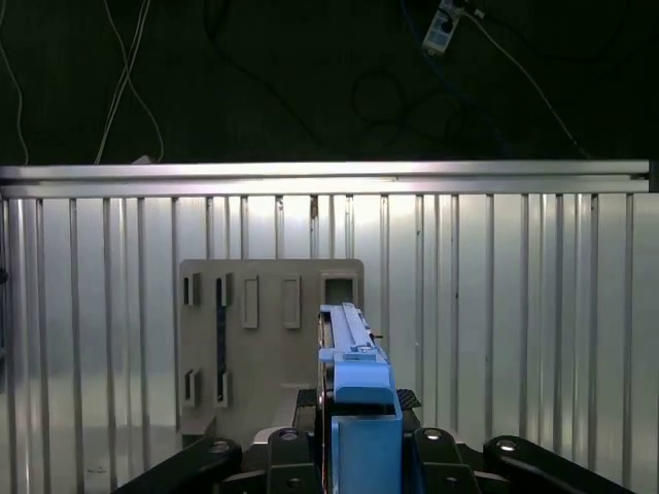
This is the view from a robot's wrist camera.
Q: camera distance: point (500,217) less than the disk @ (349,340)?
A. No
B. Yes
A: A.
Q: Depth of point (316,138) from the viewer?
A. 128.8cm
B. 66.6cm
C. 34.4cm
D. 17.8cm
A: A.
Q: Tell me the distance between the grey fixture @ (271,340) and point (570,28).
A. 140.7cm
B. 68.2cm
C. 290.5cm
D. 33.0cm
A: A.
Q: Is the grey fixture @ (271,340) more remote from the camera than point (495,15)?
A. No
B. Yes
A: A.
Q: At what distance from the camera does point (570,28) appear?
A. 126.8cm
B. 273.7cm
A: A.
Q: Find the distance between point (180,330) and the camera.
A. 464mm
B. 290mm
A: A.
